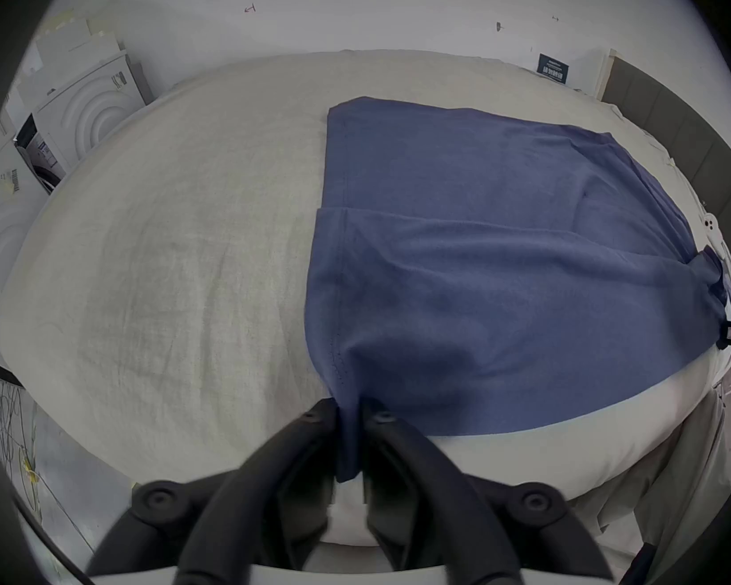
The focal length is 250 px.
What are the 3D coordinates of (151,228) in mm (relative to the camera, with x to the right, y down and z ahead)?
(-208, -63, 180)

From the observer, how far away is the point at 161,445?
10.0 cm

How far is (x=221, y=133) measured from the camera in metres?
0.261

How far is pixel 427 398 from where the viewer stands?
0.409 feet

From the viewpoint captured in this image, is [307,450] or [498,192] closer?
[307,450]

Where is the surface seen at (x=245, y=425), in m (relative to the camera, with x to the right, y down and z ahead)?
(-0.063, 0.071, 0.112)

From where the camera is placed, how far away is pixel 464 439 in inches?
4.61

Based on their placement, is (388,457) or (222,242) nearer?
(388,457)

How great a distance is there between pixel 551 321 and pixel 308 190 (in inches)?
8.06

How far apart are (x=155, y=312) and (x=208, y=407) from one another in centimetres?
8.6

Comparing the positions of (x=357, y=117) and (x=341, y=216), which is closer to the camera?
(x=341, y=216)

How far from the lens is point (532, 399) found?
12.1 cm

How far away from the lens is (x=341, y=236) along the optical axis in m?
0.161

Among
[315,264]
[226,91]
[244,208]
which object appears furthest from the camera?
[226,91]

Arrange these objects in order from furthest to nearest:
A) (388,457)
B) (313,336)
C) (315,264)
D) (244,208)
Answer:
1. (244,208)
2. (315,264)
3. (313,336)
4. (388,457)

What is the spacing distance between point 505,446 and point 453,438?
0.034 meters

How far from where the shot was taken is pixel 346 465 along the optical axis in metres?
0.089

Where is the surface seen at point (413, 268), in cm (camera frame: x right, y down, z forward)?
(2.9, -1.4, 14.9)

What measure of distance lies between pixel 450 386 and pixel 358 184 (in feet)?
0.522

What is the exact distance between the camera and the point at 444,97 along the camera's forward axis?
30.0 cm

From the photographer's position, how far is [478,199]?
0.180 metres

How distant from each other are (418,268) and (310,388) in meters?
0.092

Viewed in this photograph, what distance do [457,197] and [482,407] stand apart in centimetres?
14.8
